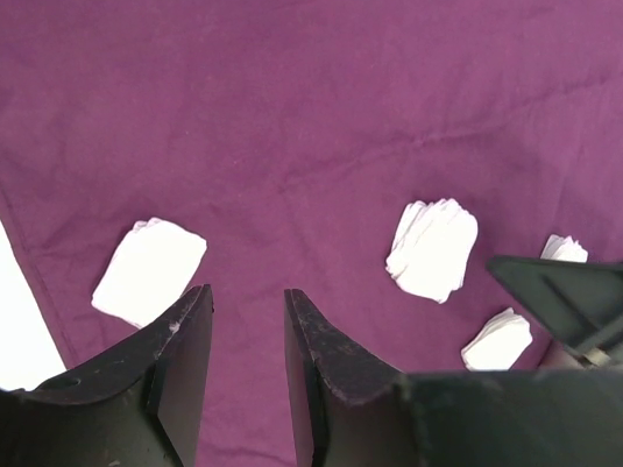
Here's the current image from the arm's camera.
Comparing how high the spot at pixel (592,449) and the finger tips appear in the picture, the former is lower.
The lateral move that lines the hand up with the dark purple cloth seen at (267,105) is 0.9 centimeters right.
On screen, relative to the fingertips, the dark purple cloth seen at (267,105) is higher.
